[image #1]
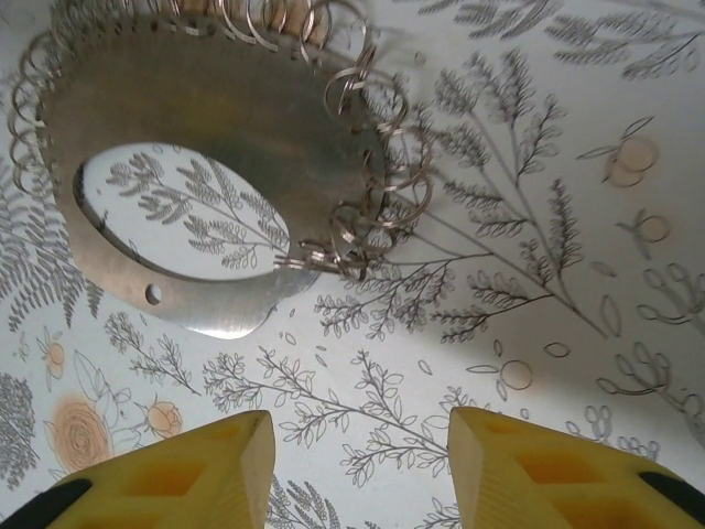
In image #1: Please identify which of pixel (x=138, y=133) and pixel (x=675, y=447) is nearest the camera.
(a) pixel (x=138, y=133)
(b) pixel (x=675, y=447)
b
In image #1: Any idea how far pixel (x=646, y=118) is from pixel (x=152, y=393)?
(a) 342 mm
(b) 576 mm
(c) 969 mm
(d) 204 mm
d
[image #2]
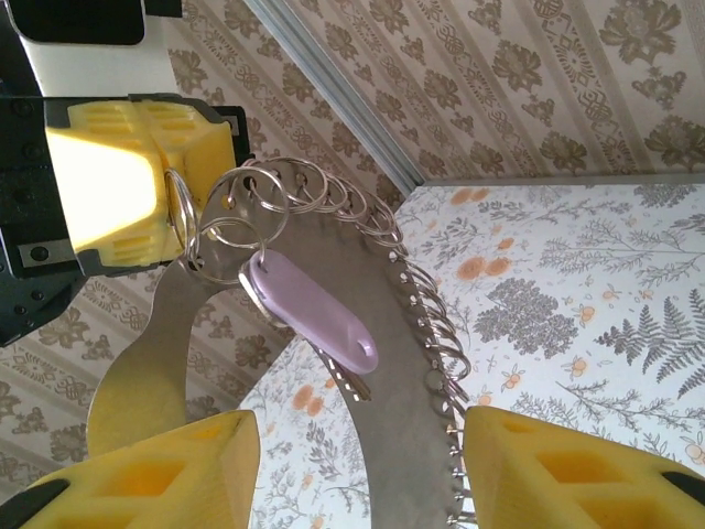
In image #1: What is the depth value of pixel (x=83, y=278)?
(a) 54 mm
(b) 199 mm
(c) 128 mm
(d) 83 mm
b
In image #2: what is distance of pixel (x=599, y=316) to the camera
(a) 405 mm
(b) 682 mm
a
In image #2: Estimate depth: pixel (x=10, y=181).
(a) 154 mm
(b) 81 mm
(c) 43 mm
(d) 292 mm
a
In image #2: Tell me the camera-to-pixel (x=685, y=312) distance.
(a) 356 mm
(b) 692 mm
a
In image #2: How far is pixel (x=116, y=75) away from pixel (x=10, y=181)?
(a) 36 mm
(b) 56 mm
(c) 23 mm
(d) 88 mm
b
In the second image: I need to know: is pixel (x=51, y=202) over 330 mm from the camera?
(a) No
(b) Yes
a
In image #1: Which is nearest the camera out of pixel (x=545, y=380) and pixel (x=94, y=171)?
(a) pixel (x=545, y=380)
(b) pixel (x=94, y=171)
a
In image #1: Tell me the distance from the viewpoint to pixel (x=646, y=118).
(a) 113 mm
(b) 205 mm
a
